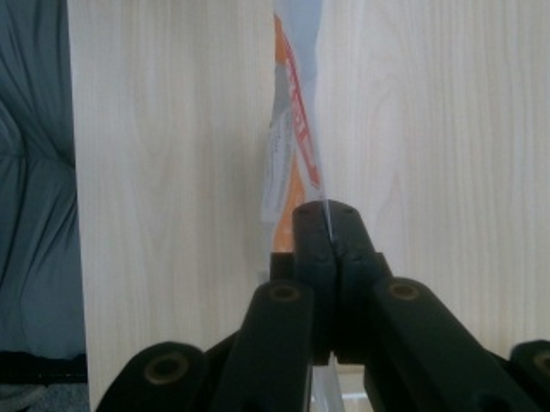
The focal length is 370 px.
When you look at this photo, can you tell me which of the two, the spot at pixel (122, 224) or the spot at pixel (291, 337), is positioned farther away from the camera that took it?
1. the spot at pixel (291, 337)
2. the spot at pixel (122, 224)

2

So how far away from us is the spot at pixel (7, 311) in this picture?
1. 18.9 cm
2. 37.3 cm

2

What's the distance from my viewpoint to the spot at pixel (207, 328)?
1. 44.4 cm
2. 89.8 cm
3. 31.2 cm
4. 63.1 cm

3

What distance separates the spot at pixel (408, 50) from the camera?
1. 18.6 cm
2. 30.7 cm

2

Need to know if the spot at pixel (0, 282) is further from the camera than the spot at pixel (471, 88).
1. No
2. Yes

2

